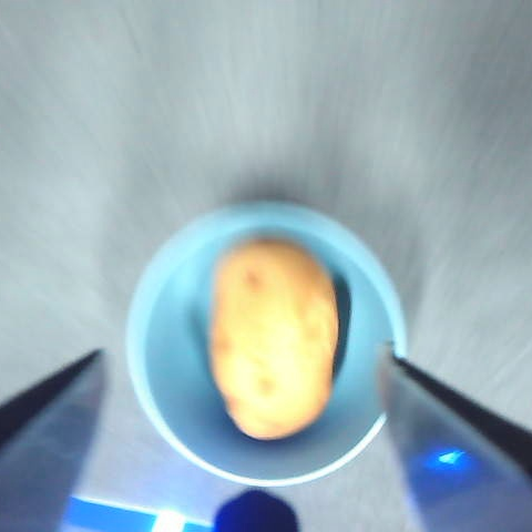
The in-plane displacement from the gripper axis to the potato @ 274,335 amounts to 1 centimeter to the right and 4 centimeters down.
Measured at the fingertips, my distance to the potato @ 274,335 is 9 centimeters.
